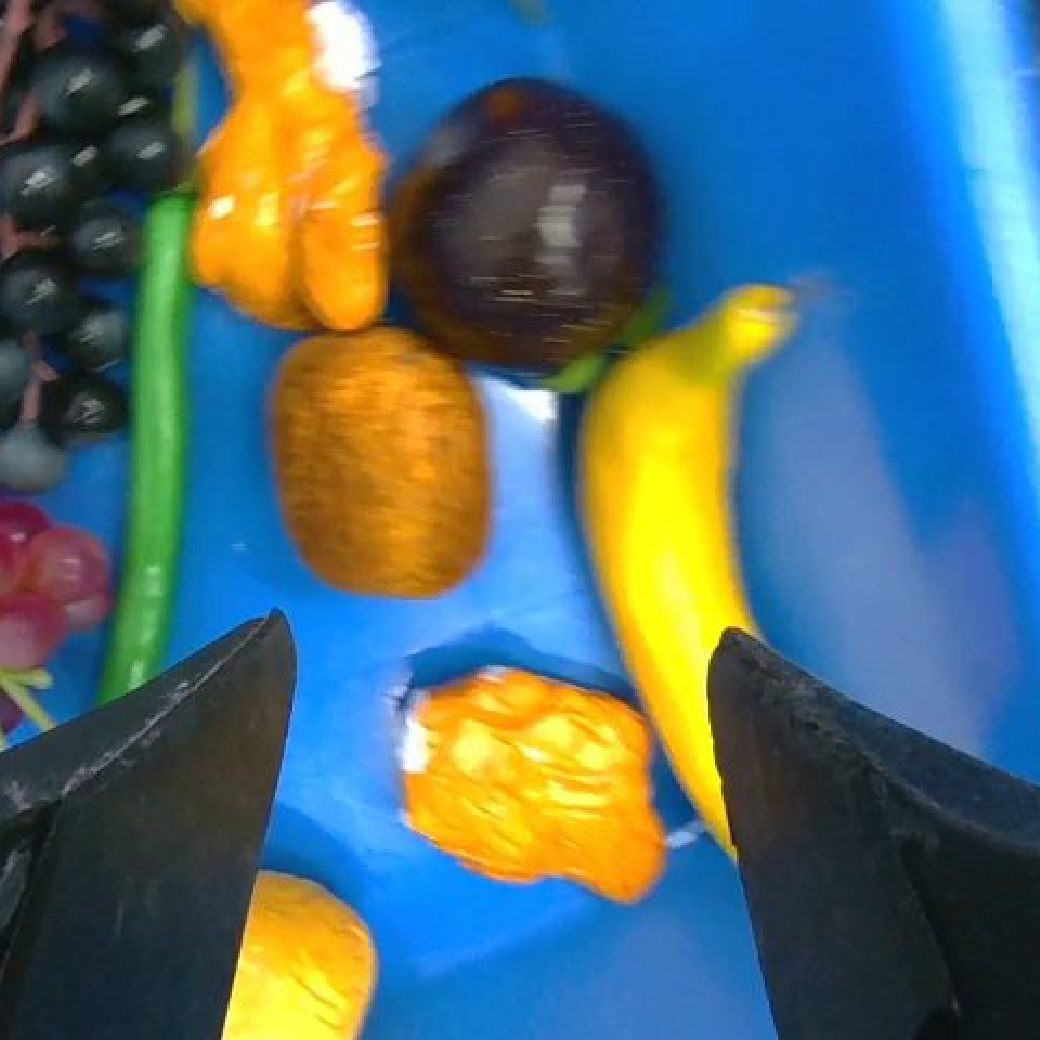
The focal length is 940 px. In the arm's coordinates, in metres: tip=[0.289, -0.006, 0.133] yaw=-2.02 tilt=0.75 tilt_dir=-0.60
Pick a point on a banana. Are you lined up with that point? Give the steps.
Banana: pixel (668, 544)
Spot straight below the gripper: (459, 571)
Error right in the image ≈ 0.050 m
Error up in the image ≈ 0.005 m
Image right, in the arm's axes = (cos(yaw), sin(yaw)) = (cos(-2.02), sin(-2.02)) = (-0.434, -0.901)
Image up, in the arm's axes = (-sin(yaw), cos(yaw)) = (0.901, -0.434)
Move = error right × image right + error up × image up = 0.050 × (-0.434, -0.901) + 0.005 × (0.901, -0.434) = (-0.017, -0.047) m
New position = tip + move = (0.289, -0.006) + (-0.017, -0.047) = (0.272, -0.053) m
Length of the move = √((-0.017)² + (-0.047)²) = 0.050 m
Lined up (within 0.02 m)? 0.050 ≥ 0.02, so no
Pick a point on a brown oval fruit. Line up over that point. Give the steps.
Brown oval fruit: pixel (378, 460)
Spot straight below the gripper: (459, 571)
Error right in the image ≈ -0.018 m
Error up in the image ≈ 0.026 m
Image right, in the arm's axes = (cos(yaw), sin(yaw)) = (cos(-2.02), sin(-2.02)) = (-0.434, -0.901)
Image up, in the arm's axes = (-sin(yaw), cos(yaw)) = (0.901, -0.434)
Move = error right × image right + error up × image up = -0.018 × (-0.434, -0.901) + 0.026 × (0.901, -0.434) = (0.031, 0.005) m
New position = tip + move = (0.289, -0.006) + (0.031, 0.005) = (0.320, -0.001) m
Length of the move = √(0.031² + 0.005²) = 0.031 m
Lined up to begin with (within 0.02 m)? 0.031 ≥ 0.02, so no
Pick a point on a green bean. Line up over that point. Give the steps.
Green bean: pixel (152, 434)
Spot straight below the gripper: (459, 571)
Error right in the image ≈ -0.072 m
Error up in the image ≈ 0.031 m
Image right, in the arm's axes = (cos(yaw), sin(yaw)) = (cos(-2.02), sin(-2.02)) = (-0.434, -0.901)
Image up, in the arm's axes = (-sin(yaw), cos(yaw)) = (0.901, -0.434)
Move = error right × image right + error up × image up = -0.072 × (-0.434, -0.901) + 0.031 × (0.901, -0.434) = (0.059, 0.051) m
New position = tip + move = (0.289, -0.006) + (0.059, 0.051) = (0.348, 0.045) m
Length of the move = √(0.059² + 0.051²) = 0.078 m
Lined up to begin with (within 0.02 m)? 0.078 ≥ 0.02, so no
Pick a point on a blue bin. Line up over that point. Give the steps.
Blue bin: pixel (906, 261)
Spot straight below the gripper: (459, 571)
Error right in the image ≈ 0.067 m
Error up in the image ≈ 0.061 m
Image right, in the arm's axes = (cos(yaw), sin(yaw)) = (cos(-2.02), sin(-2.02)) = (-0.434, -0.901)
Image up, in the arm's axes = (-sin(yaw), cos(yaw)) = (0.901, -0.434)
Move = error right × image right + error up × image up = 0.067 × (-0.434, -0.901) + 0.061 × (0.901, -0.434) = (0.026, -0.087) m
New position = tip + move = (0.289, -0.006) + (0.026, -0.087) = (0.315, -0.093) m
Length of the move = √(0.026² + (-0.087)²) = 0.091 m
Lined up to begin with (within 0.02 m)? 0.091 ≥ 0.02, so no
